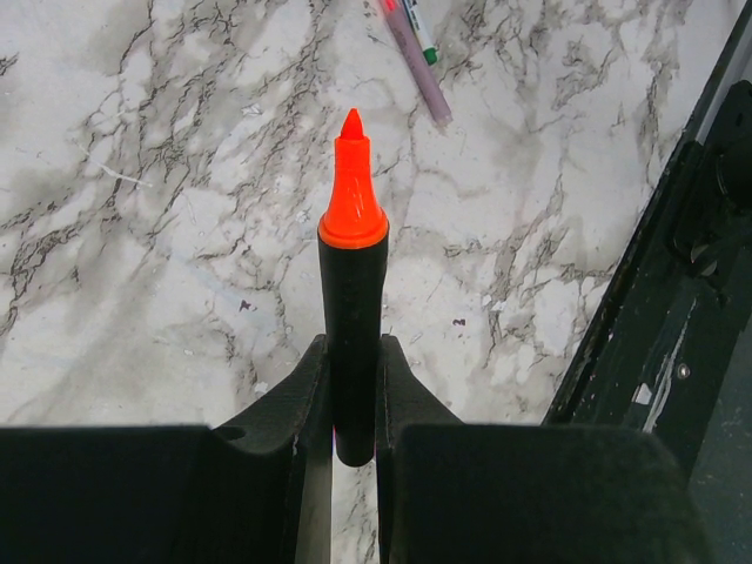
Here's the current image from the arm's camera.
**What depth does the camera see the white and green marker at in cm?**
Close to 31 centimetres.

